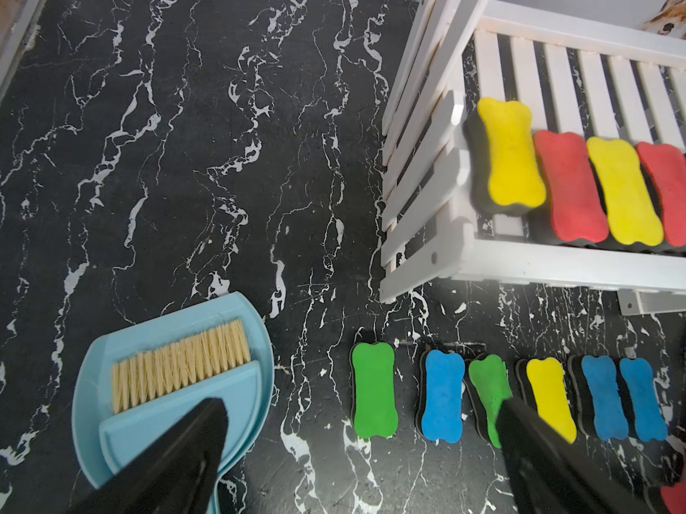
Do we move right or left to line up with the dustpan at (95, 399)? left
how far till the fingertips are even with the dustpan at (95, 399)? 91 millimeters
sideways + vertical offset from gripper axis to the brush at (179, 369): left 154 millimeters; down 103 millimeters
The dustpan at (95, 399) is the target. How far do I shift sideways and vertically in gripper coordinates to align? left 212 millimeters; down 113 millimeters
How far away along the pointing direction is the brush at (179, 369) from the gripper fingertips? 111 millimeters
